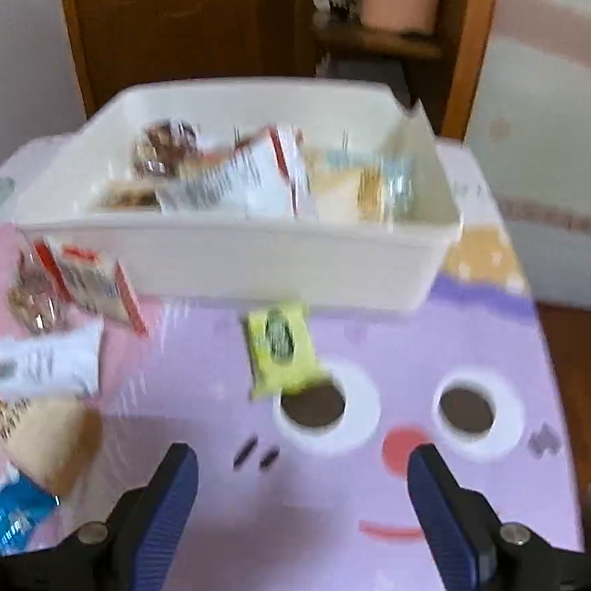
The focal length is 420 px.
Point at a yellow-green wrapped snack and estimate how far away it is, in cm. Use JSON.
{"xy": [280, 347], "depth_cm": 26.3}
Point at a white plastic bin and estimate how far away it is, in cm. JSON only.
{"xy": [233, 265], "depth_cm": 26.2}
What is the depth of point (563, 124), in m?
0.726
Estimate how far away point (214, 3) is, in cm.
103.7
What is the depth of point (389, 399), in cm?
26.1
